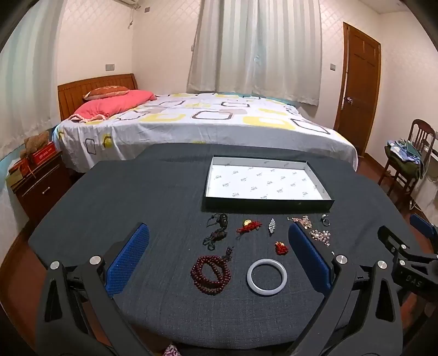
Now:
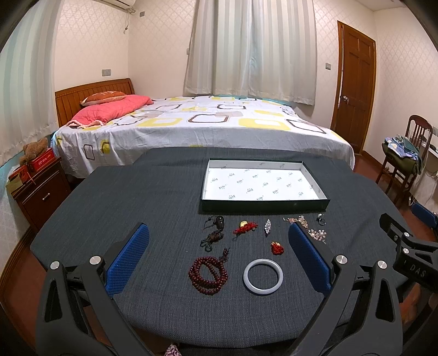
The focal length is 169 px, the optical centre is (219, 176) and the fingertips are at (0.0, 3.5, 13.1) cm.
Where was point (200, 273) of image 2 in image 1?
[203, 273]
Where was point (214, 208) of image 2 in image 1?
[218, 206]
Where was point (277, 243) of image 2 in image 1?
[281, 243]
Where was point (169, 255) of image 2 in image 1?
[172, 252]
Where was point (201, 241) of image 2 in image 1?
[203, 239]
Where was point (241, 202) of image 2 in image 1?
[245, 200]
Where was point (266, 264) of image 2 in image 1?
[270, 264]
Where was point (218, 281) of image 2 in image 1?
[221, 281]
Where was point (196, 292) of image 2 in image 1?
[198, 292]
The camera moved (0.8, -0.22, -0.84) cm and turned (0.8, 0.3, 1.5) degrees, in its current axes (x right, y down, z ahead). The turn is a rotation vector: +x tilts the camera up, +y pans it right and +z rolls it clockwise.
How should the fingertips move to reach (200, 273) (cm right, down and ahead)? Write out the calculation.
Same point in image 1: (203, 273)
Lens distortion: too large to triangulate
Depth by eye ≈ 25.4 cm
Right of the camera ≈ -3.1 cm
Down from the camera ≈ 16.6 cm
Offset = (right, down, depth) − fingertips = (-3.1, 16.6, 25.4) − (0.0, 3.5, 13.1) = (-3.1, 13.1, 12.3) cm
Between the fingers? no
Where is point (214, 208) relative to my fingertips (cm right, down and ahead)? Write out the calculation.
Same point in image 1: (218, 206)
Lens distortion: small
Without the rotation = (218, 206) rotated by (-0.8, -0.3, -1.5) degrees = (218, 208)
Disparity in x = 218 − 214 = 4 px, too small to triangulate
Depth by eye ≈ 37.9 cm
Right of the camera = (x − centre x) × depth ÷ focal length = (214 − 219) × 37.9 ÷ 169 = -1.1 cm
Down from the camera = (y − centre y) × depth ÷ focal length = (208 − 176) × 37.9 ÷ 169 = 7.2 cm
Offset = (right, down, depth) − fingertips = (-1.1, 7.2, 37.9) − (0.0, 3.5, 13.1) = (-1.1, 3.7, 24.8) cm
Between the fingers? no
